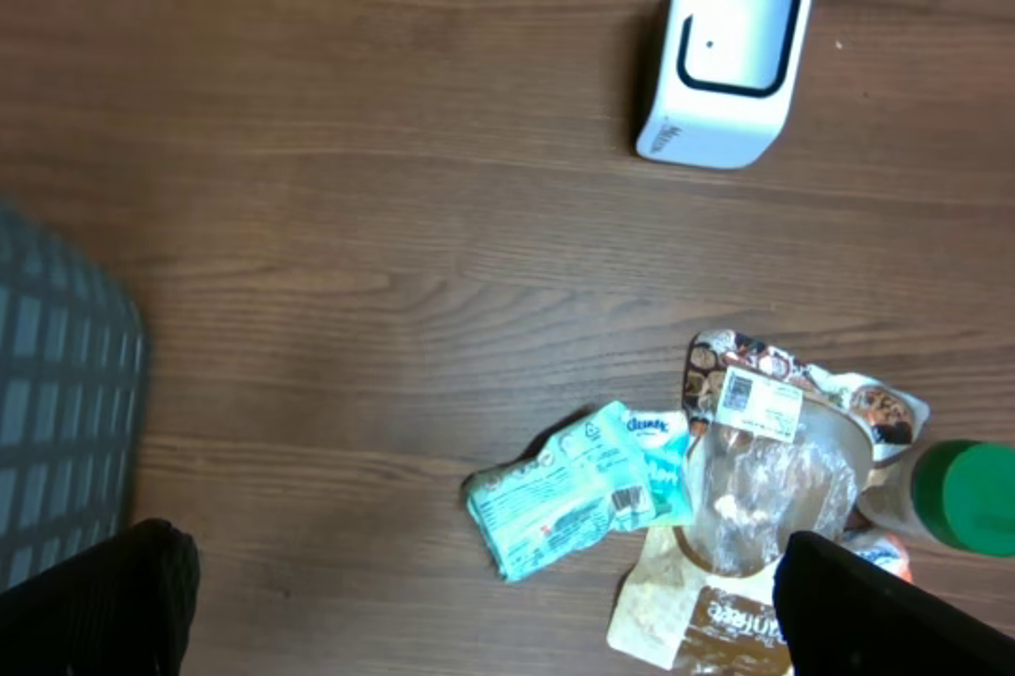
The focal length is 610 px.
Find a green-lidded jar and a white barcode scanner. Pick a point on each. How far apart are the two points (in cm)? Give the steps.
Green-lidded jar: at (961, 498), depth ~ 35.1 cm
White barcode scanner: at (735, 38), depth ~ 38.7 cm
Offset across the image ~ 30.7 cm
Depth offset = 38.7 - 35.1 = 3.6 cm
Straight-line distance = sqrt(offset across the image**2 + depth offset**2) = sqrt(30.7**2 + 3.6**2) = 30.9 cm
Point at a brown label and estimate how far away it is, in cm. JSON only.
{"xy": [731, 641], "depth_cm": 38.5}
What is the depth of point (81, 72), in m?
0.428
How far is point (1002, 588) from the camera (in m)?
0.432
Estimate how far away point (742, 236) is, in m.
0.449
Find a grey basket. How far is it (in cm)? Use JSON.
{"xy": [12, 341], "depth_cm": 23.8}
